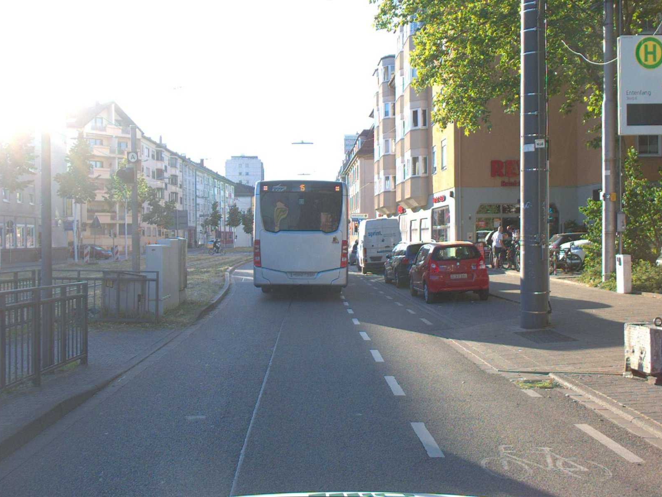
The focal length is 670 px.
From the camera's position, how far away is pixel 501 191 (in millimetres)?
34592

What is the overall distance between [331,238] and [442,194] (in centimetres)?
2114

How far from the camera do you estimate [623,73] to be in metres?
7.29

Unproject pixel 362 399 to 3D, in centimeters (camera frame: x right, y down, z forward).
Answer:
(31, 142, 662)

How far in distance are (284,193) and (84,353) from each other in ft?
32.0

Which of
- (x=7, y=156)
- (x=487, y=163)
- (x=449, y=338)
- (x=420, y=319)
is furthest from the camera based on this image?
(x=487, y=163)

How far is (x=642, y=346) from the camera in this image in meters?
7.46

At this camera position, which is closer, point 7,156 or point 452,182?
point 7,156

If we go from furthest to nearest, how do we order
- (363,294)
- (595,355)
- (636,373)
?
1. (363,294)
2. (595,355)
3. (636,373)

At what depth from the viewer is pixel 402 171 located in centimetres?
4503

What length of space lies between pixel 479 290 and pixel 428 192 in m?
24.4

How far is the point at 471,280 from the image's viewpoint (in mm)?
16645

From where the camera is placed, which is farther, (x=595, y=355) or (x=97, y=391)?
(x=595, y=355)

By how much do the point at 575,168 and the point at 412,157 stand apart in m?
10.2

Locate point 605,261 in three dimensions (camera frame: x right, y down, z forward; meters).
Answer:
(7.23, 0.32, 17.62)

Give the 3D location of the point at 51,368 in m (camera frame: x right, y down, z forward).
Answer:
(-2.91, 1.20, 6.95)

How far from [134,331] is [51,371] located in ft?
13.9

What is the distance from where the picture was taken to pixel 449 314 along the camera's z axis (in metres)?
14.2

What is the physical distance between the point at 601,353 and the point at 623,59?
11.9 feet

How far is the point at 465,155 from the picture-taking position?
34.4m

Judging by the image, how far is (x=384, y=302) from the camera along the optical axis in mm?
17231

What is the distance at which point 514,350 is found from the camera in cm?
939

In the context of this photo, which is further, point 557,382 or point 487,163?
point 487,163
